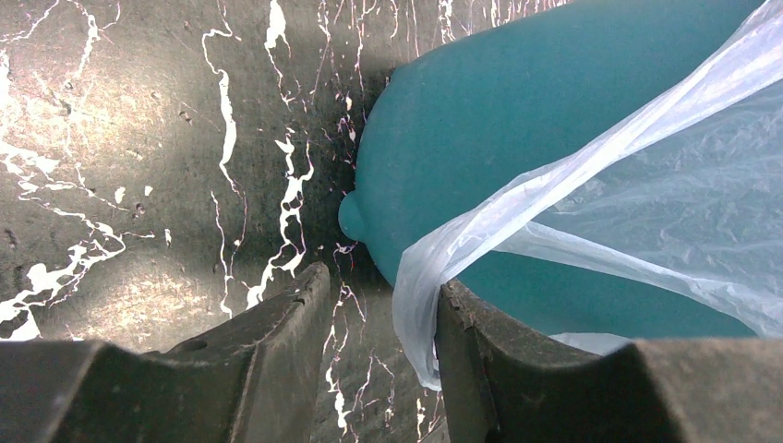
### I need to center on the round teal plastic bin at pixel [504, 101]. Shift left or right?
right

### Relative to the gripper, is the thin translucent light-blue plastic bag at pixel [672, 182] on the left?
No.

### Estimate how much forward motion is left before the fingertips draw even with the thin translucent light-blue plastic bag at pixel [672, 182].
I'd say 31mm.

### 50mm forward along the gripper axis — would that still leave it short of the round teal plastic bin at pixel [504, 101]?
Yes.

